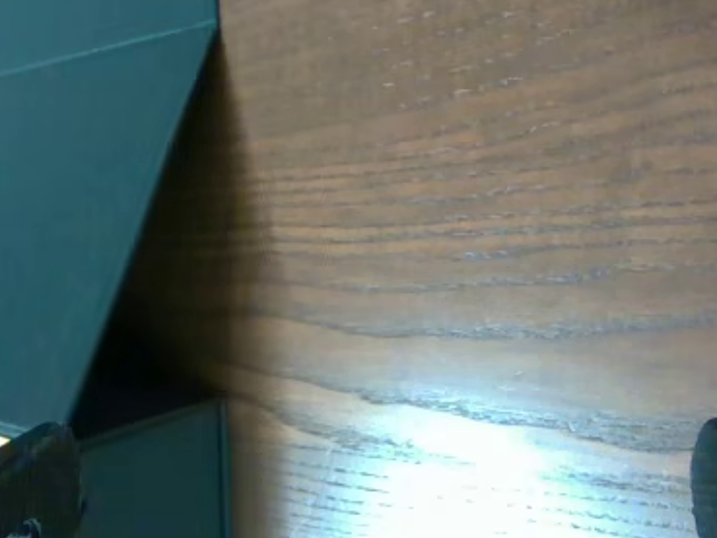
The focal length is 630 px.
Prompt: Find the depth of the surface at (166, 393).
Response: 0.286 metres, roughly.

Prompt: Given the surface at (675, 33) and the surface at (47, 152), return the one farther from the camera.
Response: The surface at (47, 152), by depth.

Prompt: What is the distance between the camera and the surface at (214, 138)?
Response: Roughly 0.280 metres from the viewpoint.

Prompt: Pick the farther one: the surface at (492, 28) or the surface at (166, 146).
Response: The surface at (166, 146), I'd say.

Prompt: i need the depth for the surface at (2, 412)
Response: 0.236 metres from the camera.

Prompt: how far between the surface at (214, 138) and the surface at (166, 393)
Response: 0.115 metres or so.

Prompt: dist the surface at (2, 412) to the surface at (675, 33)?
Response: About 0.262 metres, straight-line.

